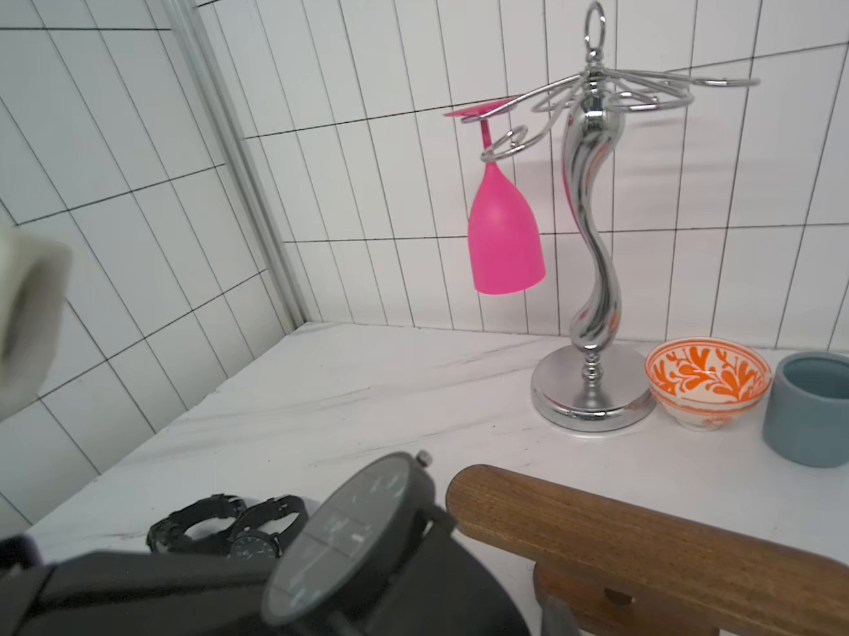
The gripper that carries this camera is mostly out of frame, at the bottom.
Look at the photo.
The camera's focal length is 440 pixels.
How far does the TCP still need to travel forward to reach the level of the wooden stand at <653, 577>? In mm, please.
approximately 122 millimeters
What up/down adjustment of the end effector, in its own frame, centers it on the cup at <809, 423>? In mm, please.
110 millimeters down
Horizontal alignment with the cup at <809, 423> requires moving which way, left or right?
right
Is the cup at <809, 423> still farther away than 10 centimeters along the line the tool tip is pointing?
yep
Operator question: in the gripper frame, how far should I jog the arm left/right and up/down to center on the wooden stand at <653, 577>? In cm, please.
9.5 centimeters to the right; 12.5 centimeters down
